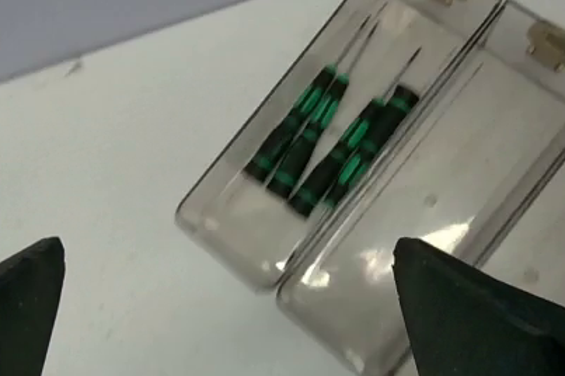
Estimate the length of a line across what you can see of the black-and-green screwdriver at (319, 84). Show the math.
Real size: about 15.0 cm
Endpoints: (253, 177), (370, 15)
Size in the image = sqrt((370 - 253)^2 + (177 - 15)^2) = 200 px
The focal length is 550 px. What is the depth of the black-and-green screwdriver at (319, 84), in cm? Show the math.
Distance = focal length * real size / size in the image = 550 * 15.0 / 200 = 41.2 cm
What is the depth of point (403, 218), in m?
0.383
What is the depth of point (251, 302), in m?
0.390
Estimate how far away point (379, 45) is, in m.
0.409
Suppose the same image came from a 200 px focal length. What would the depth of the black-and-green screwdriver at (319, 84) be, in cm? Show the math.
Distance = focal length * real size / size in the image = 200 * 15.0 / 200 = 15.0 cm
